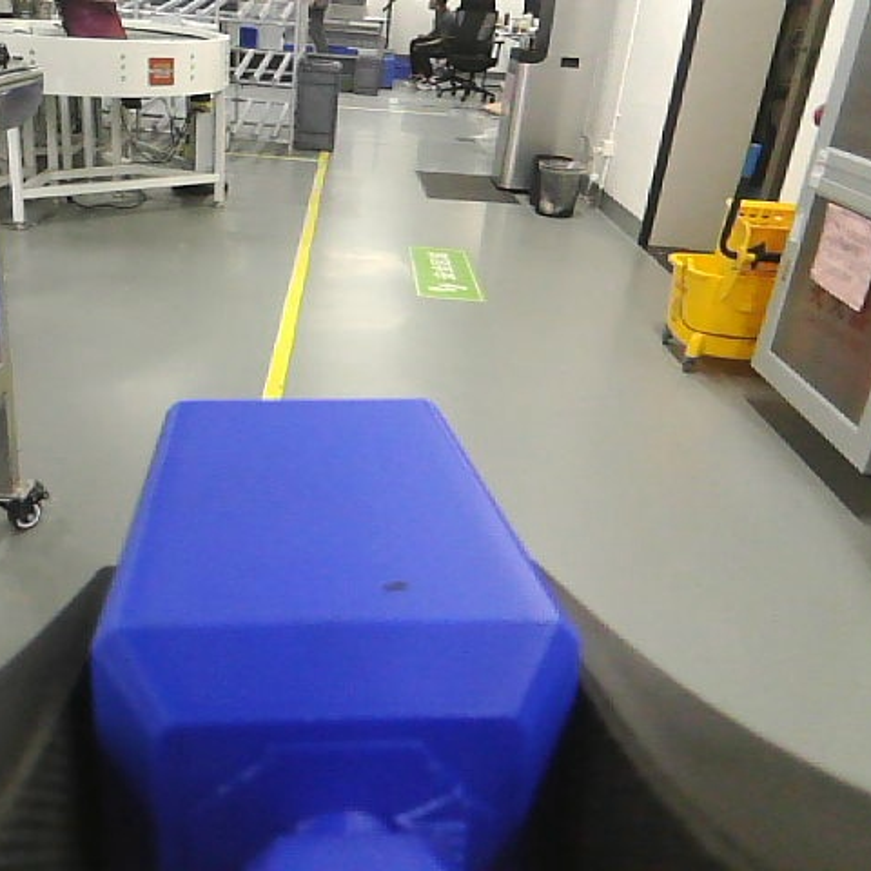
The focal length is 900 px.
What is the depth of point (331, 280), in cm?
359.0
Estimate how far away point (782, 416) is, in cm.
269.8
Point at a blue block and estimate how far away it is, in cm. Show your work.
Location: (332, 636)
Endpoints: (97, 636), (574, 636)
Span in the image = 574 - 97 = 477 px
True span ~ 4.5 cm
Depth = focal length * true span / span in the image = 900 * 4.5 / 477 = 8.5 cm
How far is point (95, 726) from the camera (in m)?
0.087
